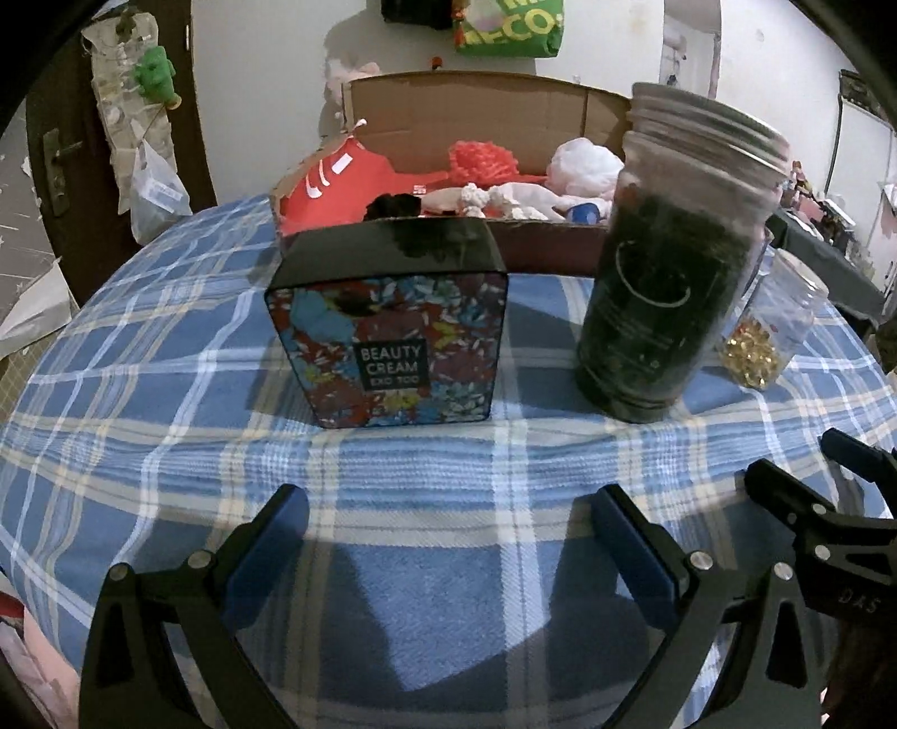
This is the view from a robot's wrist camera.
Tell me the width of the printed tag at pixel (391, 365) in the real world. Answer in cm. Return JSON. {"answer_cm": 2.2}
